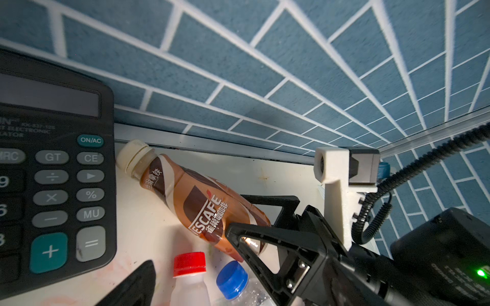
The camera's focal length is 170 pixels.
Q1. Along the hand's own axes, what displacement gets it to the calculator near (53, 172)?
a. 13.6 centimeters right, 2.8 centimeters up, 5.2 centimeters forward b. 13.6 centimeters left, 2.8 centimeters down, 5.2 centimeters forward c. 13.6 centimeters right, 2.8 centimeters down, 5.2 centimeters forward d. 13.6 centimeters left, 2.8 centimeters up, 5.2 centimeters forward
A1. d

